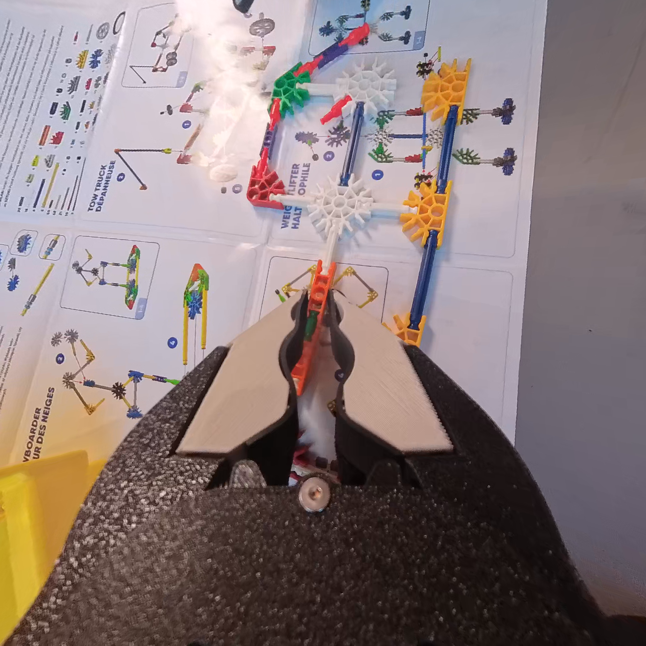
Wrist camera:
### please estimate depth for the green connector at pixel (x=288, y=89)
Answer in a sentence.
In camera coordinates, the green connector at pixel (x=288, y=89) has a depth of 0.171m.

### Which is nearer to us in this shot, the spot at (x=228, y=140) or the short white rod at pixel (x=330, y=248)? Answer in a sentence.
Measured from the camera, the closer of the spot at (x=228, y=140) and the short white rod at pixel (x=330, y=248) is the short white rod at pixel (x=330, y=248).

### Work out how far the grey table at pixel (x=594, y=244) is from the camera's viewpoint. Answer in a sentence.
Seen from the camera, the grey table at pixel (x=594, y=244) lies at a depth of 0.136m.

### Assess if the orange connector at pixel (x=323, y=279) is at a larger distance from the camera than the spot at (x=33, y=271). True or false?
false

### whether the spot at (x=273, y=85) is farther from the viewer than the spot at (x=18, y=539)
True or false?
true

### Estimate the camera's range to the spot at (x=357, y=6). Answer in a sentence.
The camera sees the spot at (x=357, y=6) at a depth of 0.180m.

